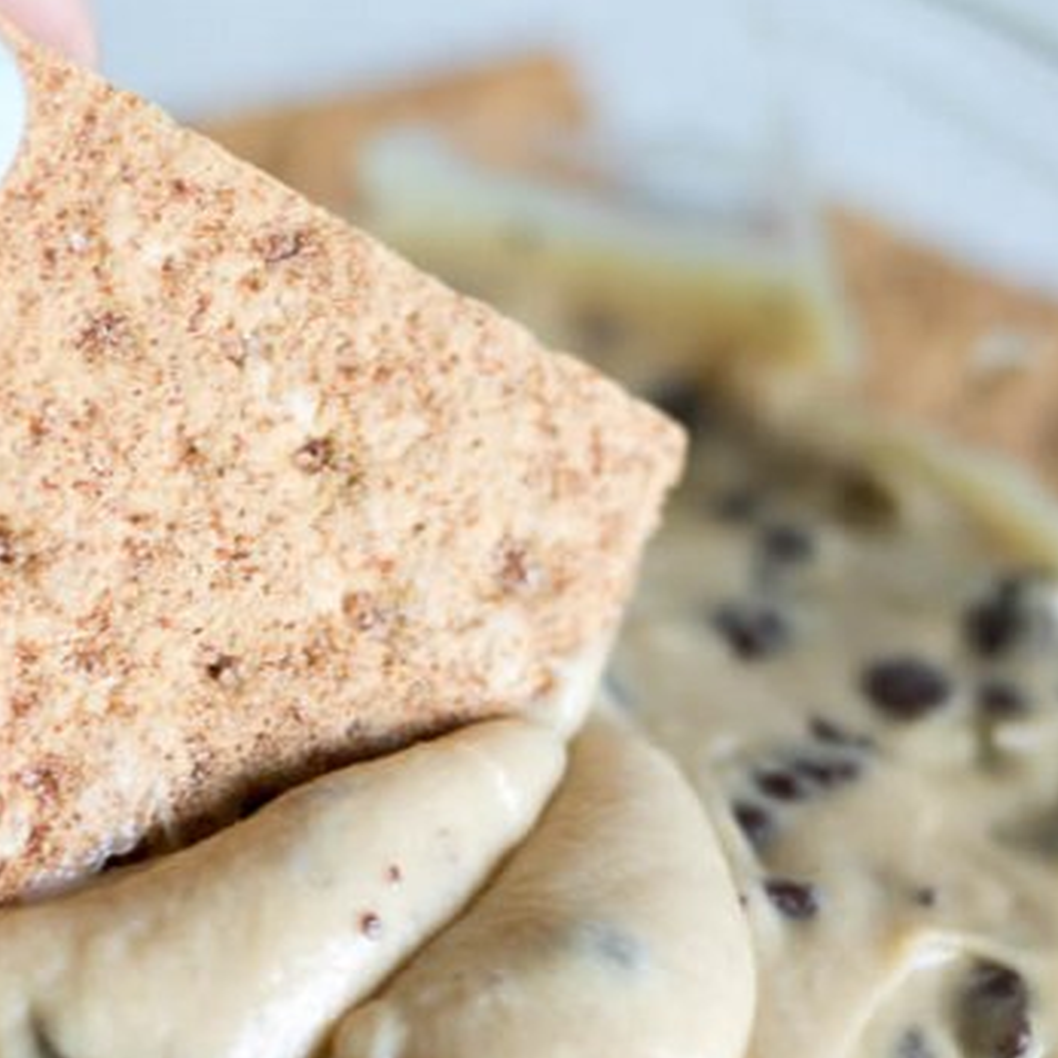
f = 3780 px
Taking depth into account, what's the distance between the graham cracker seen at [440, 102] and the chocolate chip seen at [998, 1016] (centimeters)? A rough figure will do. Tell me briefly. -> Around 12 centimeters, point to point.
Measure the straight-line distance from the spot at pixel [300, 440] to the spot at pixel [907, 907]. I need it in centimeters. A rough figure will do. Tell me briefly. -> About 5 centimeters, straight-line.
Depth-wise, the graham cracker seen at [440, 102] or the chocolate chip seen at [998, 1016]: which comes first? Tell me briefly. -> The chocolate chip, by the look of it.
